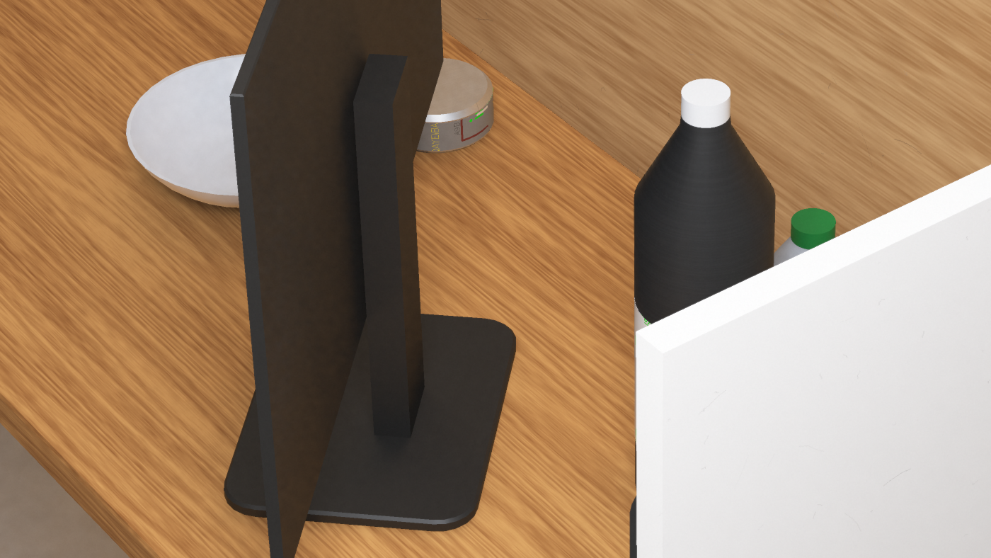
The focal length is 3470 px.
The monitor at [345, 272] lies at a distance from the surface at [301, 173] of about 0.18 m.
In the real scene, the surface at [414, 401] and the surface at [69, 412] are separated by 0.24 m, point to point.
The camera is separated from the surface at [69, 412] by 2.37 m.
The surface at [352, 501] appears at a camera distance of 2.28 m.
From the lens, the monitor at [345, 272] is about 2.19 m away.
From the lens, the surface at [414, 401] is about 2.33 m away.
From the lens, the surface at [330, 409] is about 2.17 m away.
